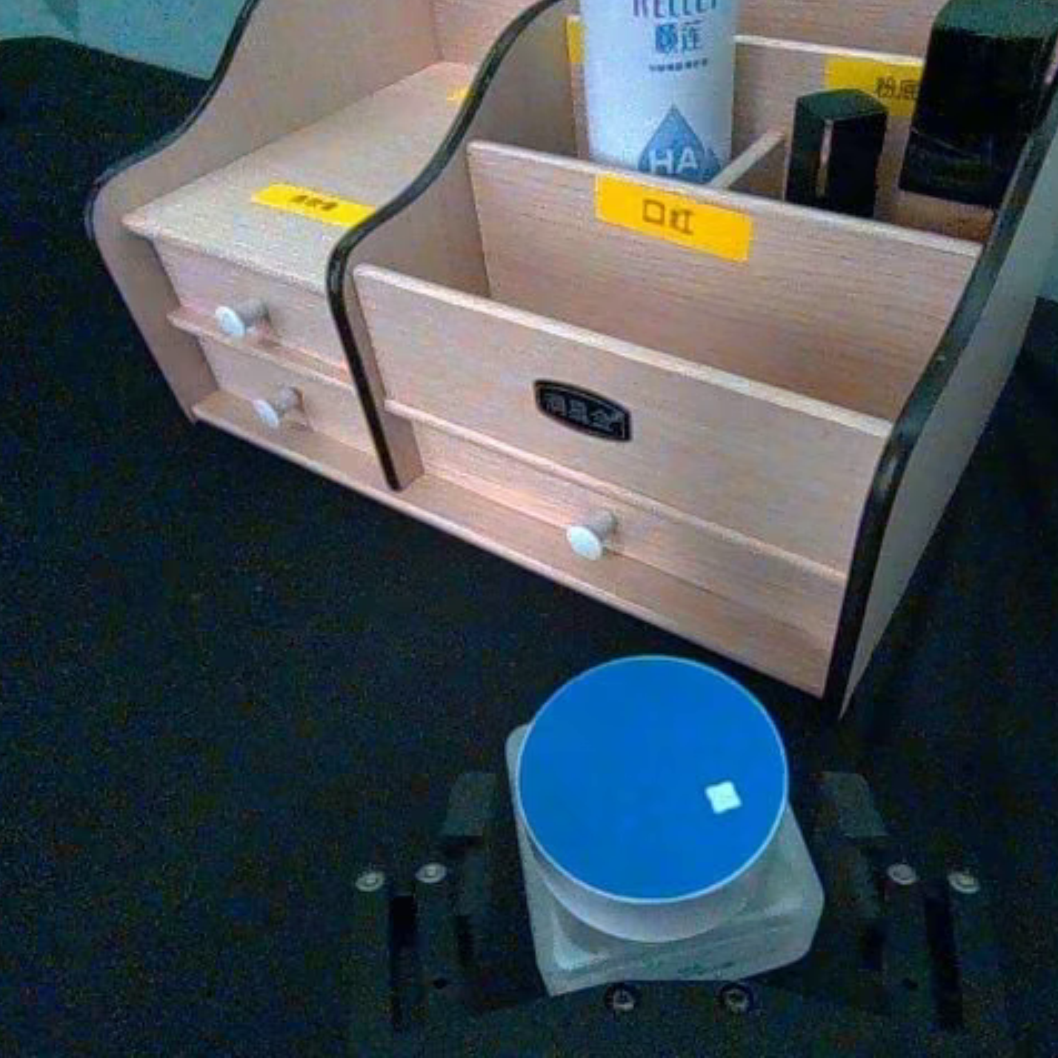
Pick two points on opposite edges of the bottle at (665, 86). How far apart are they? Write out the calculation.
Real span ≈ 4.2 cm
Edge pixels: (585, 86), (732, 86)
Apparent span = 732 - 585 = 147 px
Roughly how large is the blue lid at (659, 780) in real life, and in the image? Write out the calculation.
Real span ≈ 4.4 cm
Edge pixels: (518, 780), (787, 780)
Apparent span = 787 - 518 = 269 px
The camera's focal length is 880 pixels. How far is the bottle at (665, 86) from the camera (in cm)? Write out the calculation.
Depth = focal length · real span / apparent span = 880 · 4.2 / 147 = 25.1 cm
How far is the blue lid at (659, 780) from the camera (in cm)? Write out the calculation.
Depth = focal length · real span / apparent span = 880 · 4.4 / 269 = 14.4 cm
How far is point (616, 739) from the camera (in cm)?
14.7
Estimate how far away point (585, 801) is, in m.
0.142
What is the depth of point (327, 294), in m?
0.252
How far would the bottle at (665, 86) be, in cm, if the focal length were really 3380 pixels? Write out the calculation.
Depth = focal length · real span / apparent span = 3380 · 4.2 / 147 = 96.6 cm
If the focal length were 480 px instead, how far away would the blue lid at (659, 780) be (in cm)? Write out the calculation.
Depth = focal length · real span / apparent span = 480 · 4.4 / 269 = 7.9 cm
